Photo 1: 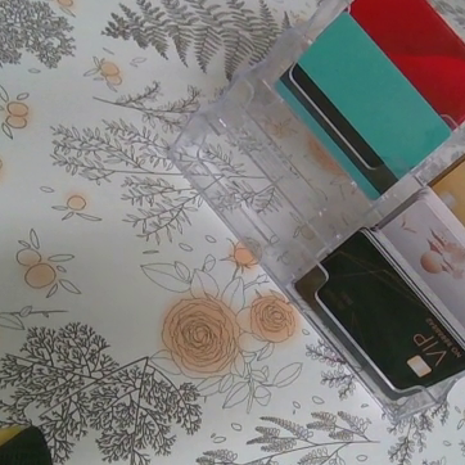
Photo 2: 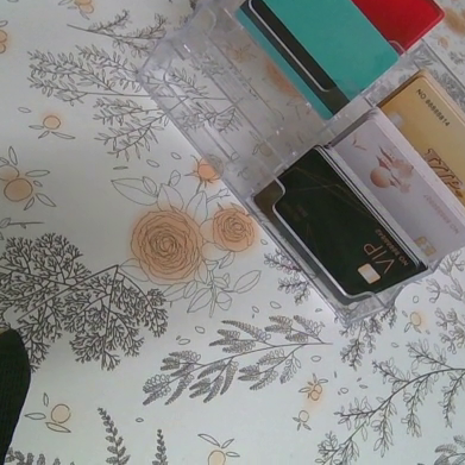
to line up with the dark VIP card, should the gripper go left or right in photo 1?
Right.
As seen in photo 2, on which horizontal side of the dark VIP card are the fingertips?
Left.
